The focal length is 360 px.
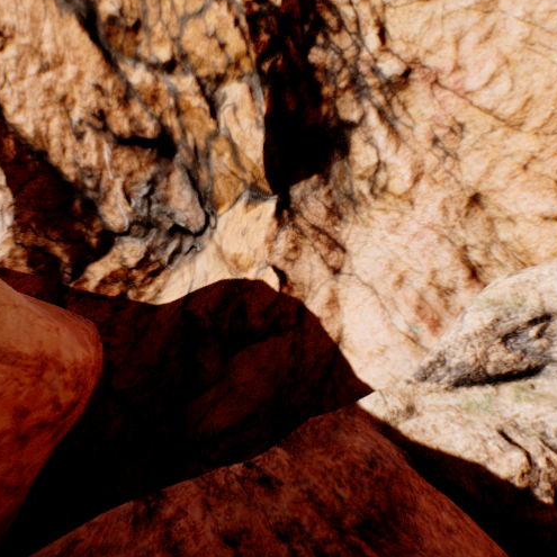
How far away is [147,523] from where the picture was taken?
4.82 m

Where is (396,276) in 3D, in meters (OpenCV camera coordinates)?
(3.06, -0.04, 9.51)

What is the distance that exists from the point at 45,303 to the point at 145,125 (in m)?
8.84

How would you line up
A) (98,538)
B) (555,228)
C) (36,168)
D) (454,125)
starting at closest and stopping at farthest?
(98,538), (555,228), (454,125), (36,168)

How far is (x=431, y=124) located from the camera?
36.1 ft

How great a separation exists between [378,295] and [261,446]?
466 cm

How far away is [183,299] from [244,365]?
3975mm

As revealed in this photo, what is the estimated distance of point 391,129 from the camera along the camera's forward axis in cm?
1136

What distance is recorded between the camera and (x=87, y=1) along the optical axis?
11.7 metres

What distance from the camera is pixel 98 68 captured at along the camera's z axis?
40.7 feet

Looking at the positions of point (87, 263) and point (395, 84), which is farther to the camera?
point (87, 263)

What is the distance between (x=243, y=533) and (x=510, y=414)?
5199 millimetres

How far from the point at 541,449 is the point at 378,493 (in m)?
3.60

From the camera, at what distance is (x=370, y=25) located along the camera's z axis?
11.7 metres

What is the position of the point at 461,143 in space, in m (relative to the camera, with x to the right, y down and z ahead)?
(5.21, -3.84, 10.62)

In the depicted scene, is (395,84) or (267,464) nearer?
(267,464)

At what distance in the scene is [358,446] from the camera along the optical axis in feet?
17.3

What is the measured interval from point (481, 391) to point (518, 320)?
4.92 feet

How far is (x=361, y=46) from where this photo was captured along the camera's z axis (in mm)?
11533

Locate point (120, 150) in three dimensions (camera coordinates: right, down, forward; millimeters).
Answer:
(-5989, -4837, 13540)

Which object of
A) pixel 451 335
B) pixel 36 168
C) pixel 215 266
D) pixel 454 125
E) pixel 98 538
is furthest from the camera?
pixel 36 168

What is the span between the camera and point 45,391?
530cm

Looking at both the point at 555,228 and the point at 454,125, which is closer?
the point at 555,228
